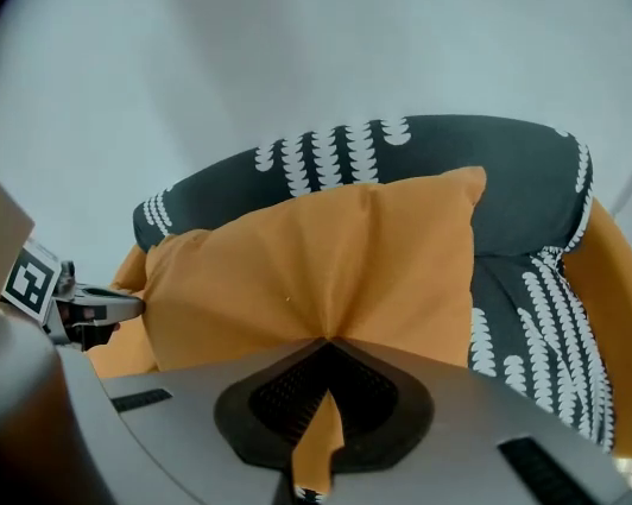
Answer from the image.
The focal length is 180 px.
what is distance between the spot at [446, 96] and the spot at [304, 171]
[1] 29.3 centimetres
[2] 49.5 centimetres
[1]
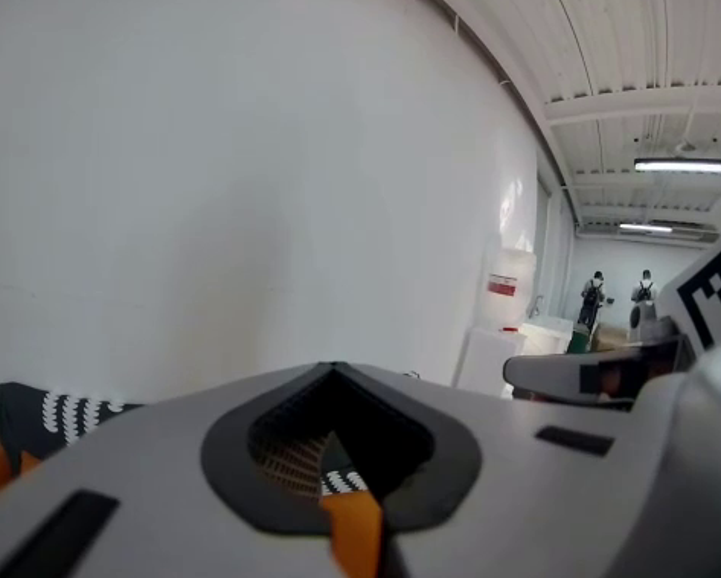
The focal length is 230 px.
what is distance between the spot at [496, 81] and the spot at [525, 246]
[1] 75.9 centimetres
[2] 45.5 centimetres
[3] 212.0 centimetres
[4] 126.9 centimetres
[4]
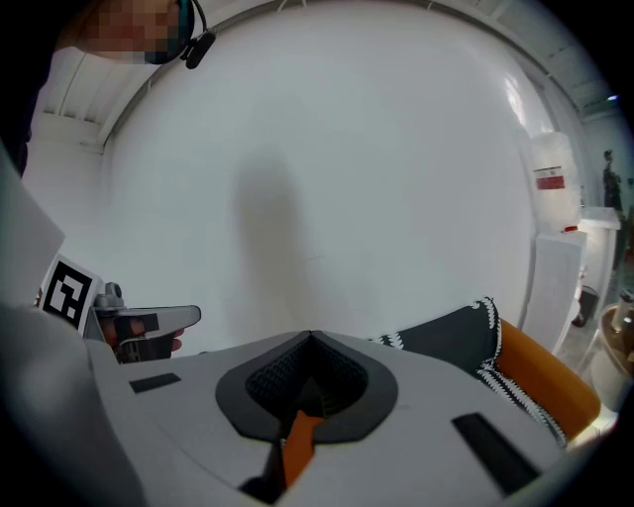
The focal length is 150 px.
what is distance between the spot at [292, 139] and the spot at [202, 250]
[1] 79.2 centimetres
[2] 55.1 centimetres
[2]
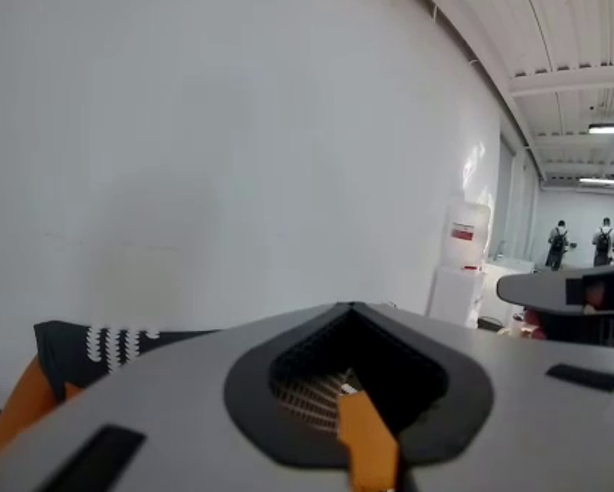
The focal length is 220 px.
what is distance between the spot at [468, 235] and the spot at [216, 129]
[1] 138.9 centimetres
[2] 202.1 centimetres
[1]
